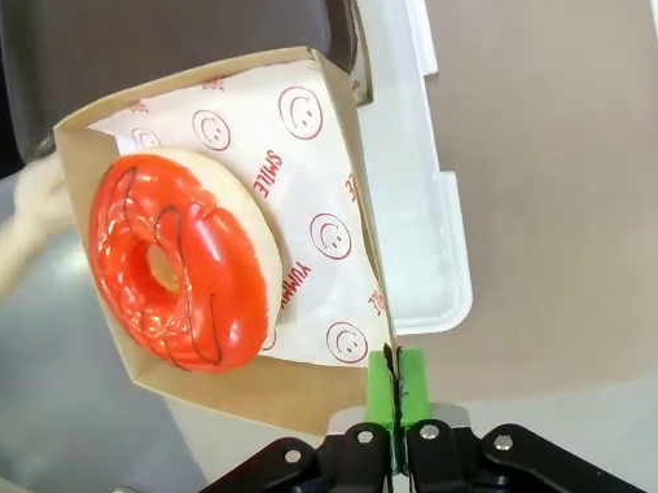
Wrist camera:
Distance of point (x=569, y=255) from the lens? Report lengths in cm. 48.8 cm
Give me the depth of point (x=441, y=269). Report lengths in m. 0.508 m
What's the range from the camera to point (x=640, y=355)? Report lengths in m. 0.509 m
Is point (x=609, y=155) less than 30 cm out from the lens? No
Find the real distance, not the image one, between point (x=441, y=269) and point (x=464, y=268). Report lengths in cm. 2.6 cm
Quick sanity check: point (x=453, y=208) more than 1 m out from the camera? No
